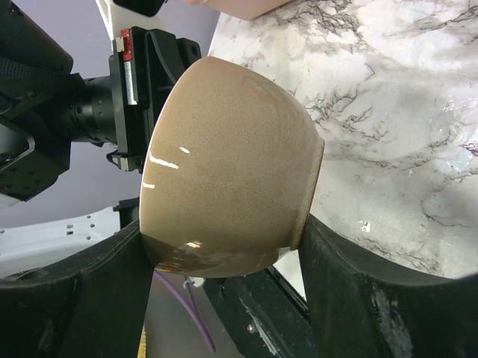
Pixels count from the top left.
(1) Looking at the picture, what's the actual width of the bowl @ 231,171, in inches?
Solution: roughly 2.8 in
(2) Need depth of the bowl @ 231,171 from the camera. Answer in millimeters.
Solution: roughly 110 mm
